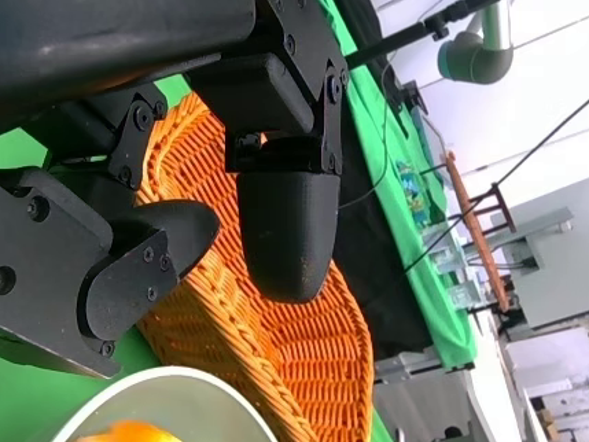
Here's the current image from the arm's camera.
Out of the spot at (451, 133) and the spot at (409, 203), the one further from the camera is the spot at (451, 133).
Compared with the spot at (328, 294), the spot at (426, 210) is farther from the lens by 0.57m.
By my estimate, the spot at (586, 364) is 5.70m from the camera.
The range from the camera to the spot at (426, 83) is 1.74m.
The photo places the spot at (581, 205) at a depth of 1.45m.
A string stretched from the spot at (581, 205) to the spot at (426, 210) would measure 0.61m.
